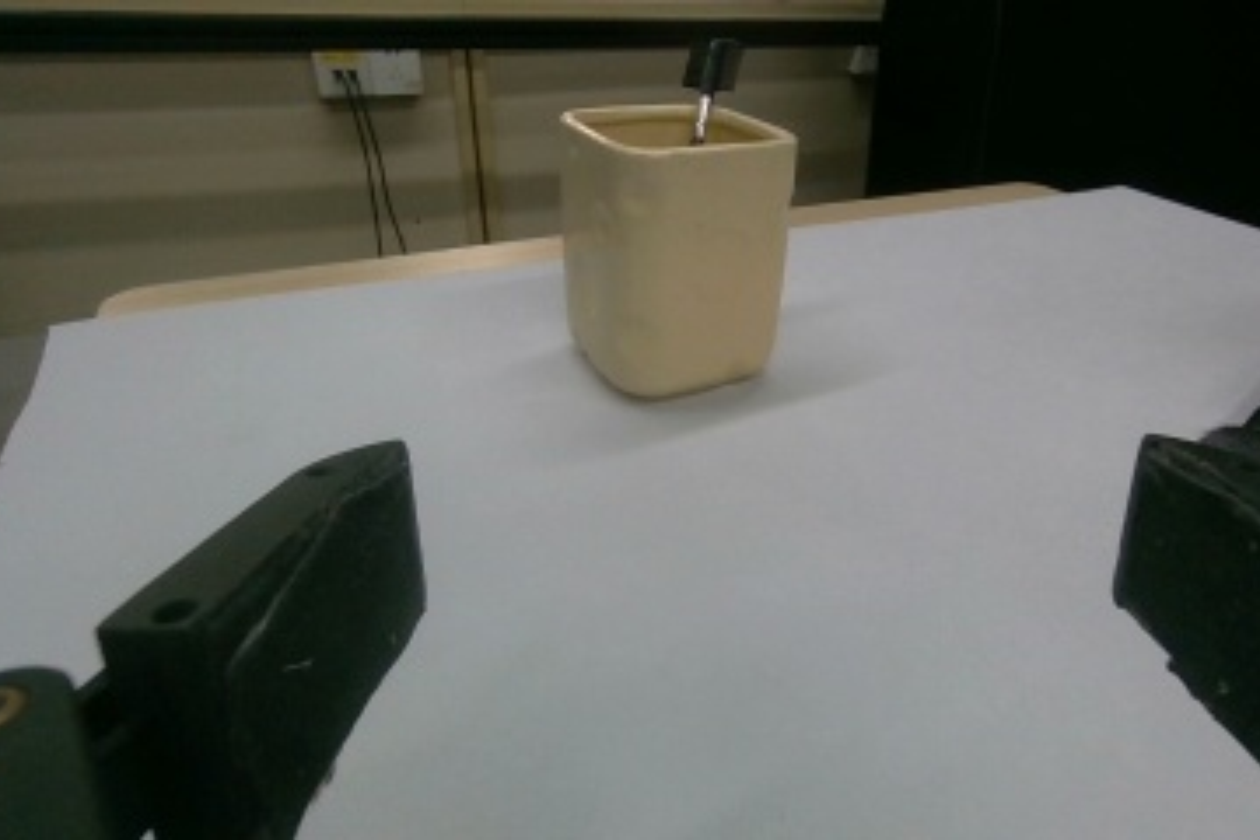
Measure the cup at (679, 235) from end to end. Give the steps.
Physical size ≈ 13.4 cm
Opposite edges: (679, 106), (679, 393)
Size in pixels = 393 - 106 = 287 px
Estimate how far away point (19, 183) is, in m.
1.122
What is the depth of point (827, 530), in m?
0.269
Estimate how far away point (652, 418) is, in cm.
32.5
